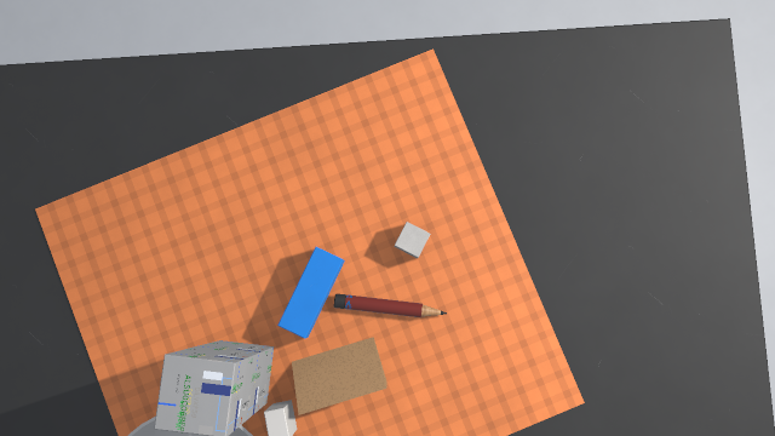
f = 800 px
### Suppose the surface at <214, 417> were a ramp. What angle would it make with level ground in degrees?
0

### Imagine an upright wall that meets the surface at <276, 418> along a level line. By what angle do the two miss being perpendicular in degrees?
0

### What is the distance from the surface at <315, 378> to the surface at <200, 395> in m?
0.195

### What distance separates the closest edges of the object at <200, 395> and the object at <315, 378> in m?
0.020

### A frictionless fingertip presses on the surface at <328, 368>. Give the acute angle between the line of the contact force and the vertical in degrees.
47

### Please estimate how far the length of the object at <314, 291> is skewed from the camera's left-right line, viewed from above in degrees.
65

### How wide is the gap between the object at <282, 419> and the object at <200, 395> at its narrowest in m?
0.006

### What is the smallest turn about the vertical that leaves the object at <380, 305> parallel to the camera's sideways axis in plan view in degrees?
7

